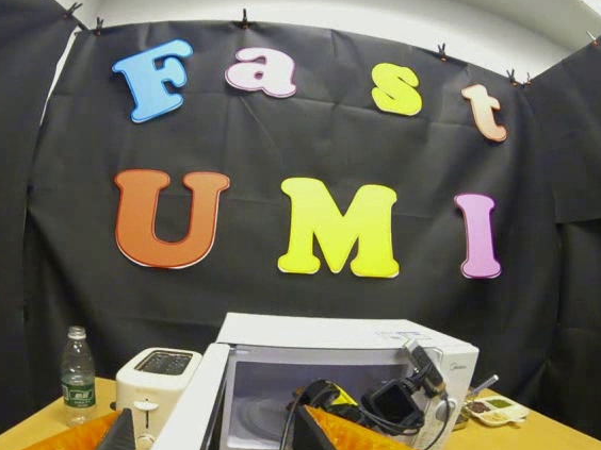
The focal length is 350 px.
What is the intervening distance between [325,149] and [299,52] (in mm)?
428

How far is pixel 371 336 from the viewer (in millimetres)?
508

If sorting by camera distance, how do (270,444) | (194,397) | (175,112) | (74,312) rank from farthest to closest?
(175,112)
(74,312)
(270,444)
(194,397)

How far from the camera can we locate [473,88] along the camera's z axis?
1103 mm

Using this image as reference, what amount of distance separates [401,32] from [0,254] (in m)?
1.634

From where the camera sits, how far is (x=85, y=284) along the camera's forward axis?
2.317 ft

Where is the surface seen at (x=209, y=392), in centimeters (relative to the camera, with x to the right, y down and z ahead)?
(-6.9, 15.4, 23.7)

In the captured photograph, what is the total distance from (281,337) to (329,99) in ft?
2.762

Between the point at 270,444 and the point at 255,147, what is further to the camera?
the point at 255,147

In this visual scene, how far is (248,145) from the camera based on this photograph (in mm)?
920

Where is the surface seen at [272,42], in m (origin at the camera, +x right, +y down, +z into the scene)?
(-0.055, -0.722, 1.023)

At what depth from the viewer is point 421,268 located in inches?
35.93

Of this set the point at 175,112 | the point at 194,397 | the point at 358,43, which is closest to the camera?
the point at 194,397

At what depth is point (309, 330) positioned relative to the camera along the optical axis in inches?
21.00

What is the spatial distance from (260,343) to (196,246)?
0.467 meters

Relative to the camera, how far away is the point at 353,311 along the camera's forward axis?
861mm

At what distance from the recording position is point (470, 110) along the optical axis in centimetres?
107.2

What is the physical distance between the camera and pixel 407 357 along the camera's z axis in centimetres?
43.0

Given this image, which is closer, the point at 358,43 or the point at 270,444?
the point at 270,444

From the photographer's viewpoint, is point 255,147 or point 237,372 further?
point 255,147

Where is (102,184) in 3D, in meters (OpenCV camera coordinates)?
(-0.511, -0.136, 0.783)

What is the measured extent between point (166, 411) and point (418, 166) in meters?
0.958

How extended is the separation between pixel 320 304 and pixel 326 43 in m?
0.985
